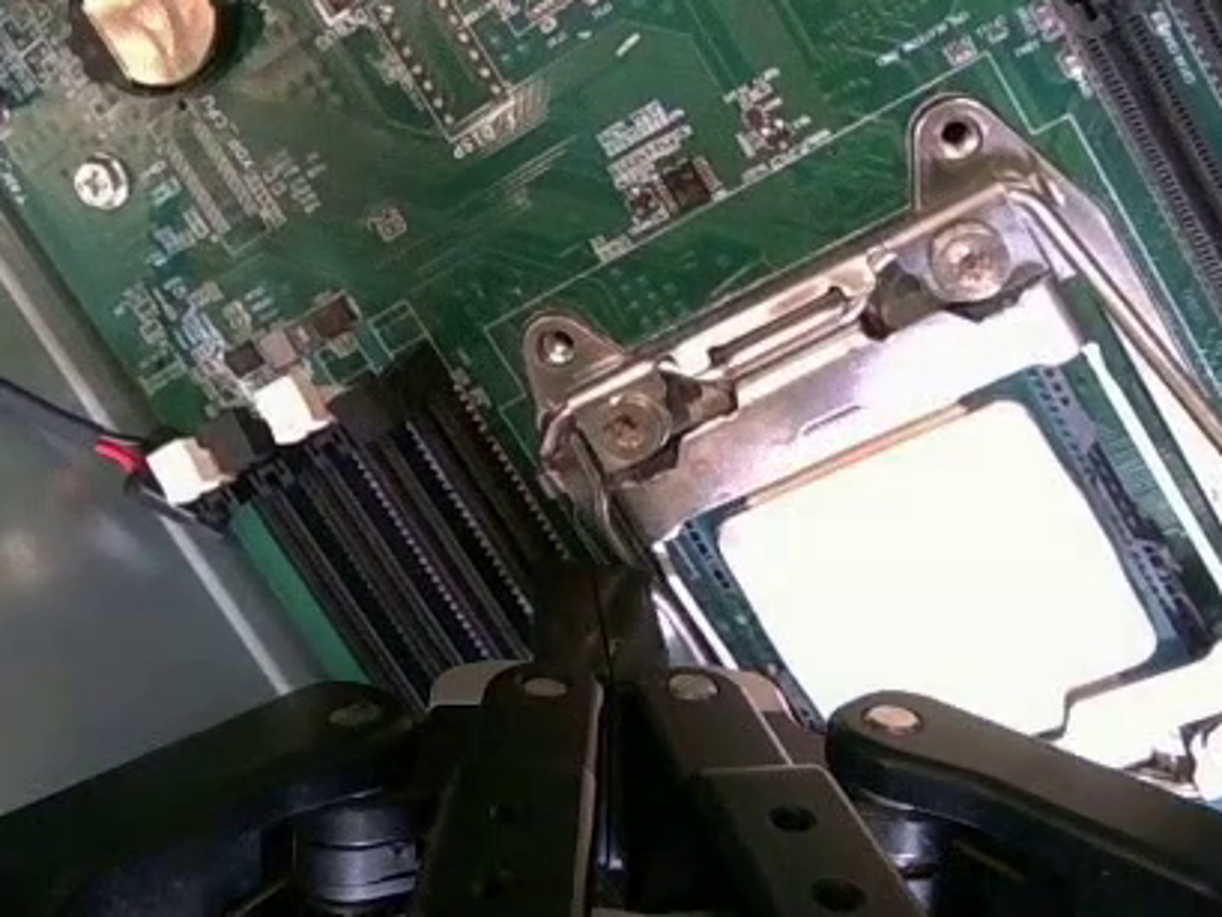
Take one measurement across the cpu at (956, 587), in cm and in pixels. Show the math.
Real size ≈ 4.2 cm
Edges: (792, 670), (1094, 519)
Size in pixels = √((1094 - 792)² + (670 - 519)²) = 338 px
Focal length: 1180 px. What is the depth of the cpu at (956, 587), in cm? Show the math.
Depth = focal length · real size / size in pixels = 1180 · 4.2 / 338 = 14.7 cm
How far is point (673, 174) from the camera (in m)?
0.15
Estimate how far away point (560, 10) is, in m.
0.15
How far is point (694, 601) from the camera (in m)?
0.16
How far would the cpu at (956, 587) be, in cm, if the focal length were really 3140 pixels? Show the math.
Depth = focal length · real size / size in pixels = 3140 · 4.2 / 338 = 39.0 cm
